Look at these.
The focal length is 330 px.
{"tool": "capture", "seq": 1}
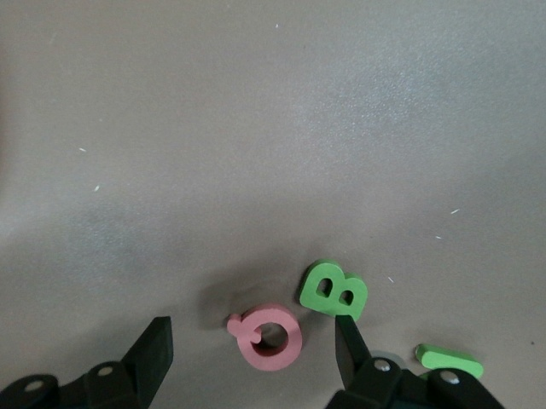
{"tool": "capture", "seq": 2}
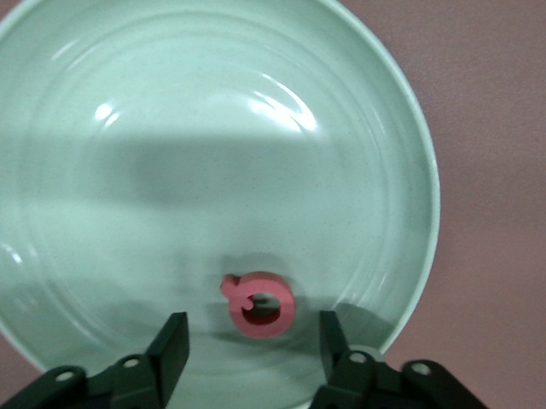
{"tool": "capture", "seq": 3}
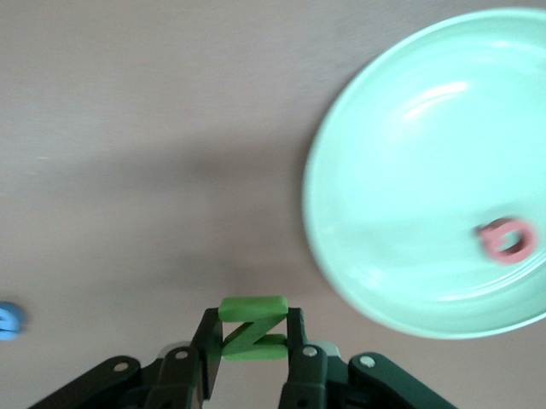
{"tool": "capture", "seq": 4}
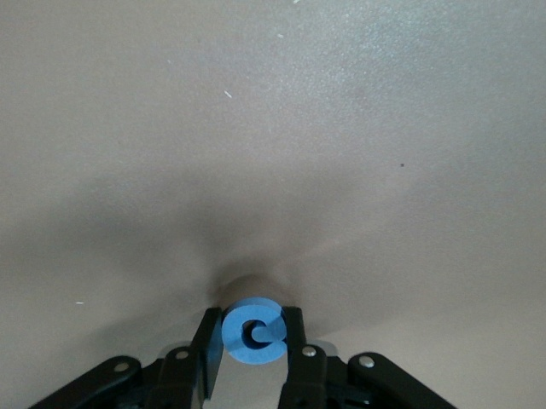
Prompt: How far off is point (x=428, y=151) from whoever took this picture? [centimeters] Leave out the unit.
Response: 14.4

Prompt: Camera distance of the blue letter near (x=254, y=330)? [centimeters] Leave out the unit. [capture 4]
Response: 14.9

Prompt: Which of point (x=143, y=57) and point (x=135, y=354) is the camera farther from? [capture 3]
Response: point (x=135, y=354)

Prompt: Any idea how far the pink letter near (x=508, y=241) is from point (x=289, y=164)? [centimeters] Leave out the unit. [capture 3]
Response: 15.7

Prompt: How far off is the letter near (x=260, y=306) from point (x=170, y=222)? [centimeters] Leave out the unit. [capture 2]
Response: 5.9

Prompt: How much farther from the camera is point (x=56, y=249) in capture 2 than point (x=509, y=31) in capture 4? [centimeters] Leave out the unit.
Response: 2.2

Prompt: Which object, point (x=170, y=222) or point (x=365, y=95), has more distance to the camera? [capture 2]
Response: point (x=170, y=222)

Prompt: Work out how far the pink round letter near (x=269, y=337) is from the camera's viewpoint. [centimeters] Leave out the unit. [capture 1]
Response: 17.2

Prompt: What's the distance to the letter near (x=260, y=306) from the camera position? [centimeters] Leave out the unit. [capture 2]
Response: 16.1

